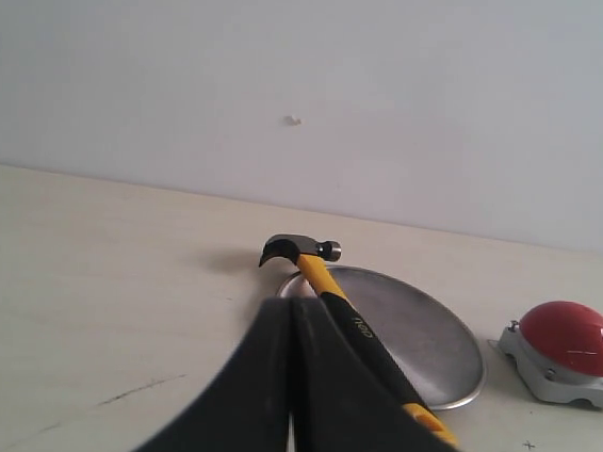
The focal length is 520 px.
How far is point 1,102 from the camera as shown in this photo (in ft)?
1.99

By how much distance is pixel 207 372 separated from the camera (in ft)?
1.36

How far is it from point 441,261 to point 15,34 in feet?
1.93

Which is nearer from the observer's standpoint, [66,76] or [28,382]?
[28,382]

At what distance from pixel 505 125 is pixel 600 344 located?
35.5cm

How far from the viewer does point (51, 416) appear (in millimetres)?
346

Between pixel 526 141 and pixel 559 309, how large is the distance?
325 mm

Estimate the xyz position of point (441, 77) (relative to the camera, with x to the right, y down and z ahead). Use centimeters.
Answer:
(18.5, -19.7, 69.0)

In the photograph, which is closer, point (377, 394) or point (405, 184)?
point (377, 394)

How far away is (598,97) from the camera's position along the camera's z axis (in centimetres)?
74.7

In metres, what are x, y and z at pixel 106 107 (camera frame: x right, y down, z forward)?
(-0.239, -0.145, 0.630)

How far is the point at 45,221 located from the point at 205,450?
0.55 m

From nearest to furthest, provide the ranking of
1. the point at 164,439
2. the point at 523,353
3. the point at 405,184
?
the point at 164,439 → the point at 523,353 → the point at 405,184

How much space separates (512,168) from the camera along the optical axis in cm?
77.9

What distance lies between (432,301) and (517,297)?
167mm

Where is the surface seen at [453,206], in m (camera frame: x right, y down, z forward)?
(0.227, -0.030, 0.793)

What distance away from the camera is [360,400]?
78 mm

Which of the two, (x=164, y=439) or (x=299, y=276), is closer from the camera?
(x=164, y=439)

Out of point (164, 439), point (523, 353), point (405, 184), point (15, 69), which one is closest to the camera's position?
point (164, 439)

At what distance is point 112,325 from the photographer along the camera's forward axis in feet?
1.43

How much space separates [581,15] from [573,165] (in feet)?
0.72

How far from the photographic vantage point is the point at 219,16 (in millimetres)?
604

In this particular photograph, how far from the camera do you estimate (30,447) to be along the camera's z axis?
324mm
